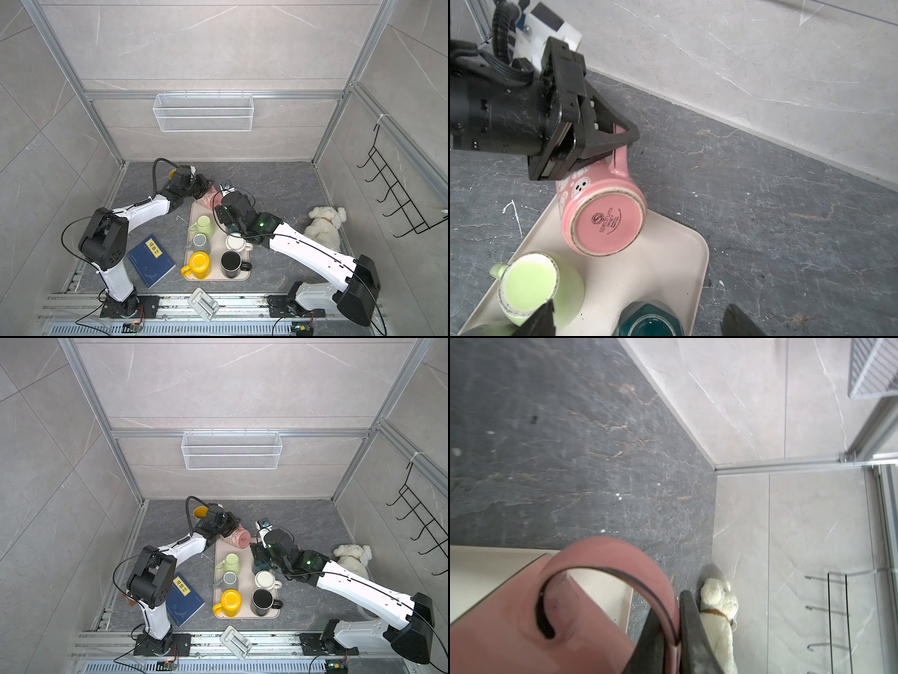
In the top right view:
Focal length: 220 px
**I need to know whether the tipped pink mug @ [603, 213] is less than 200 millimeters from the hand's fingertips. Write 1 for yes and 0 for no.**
1

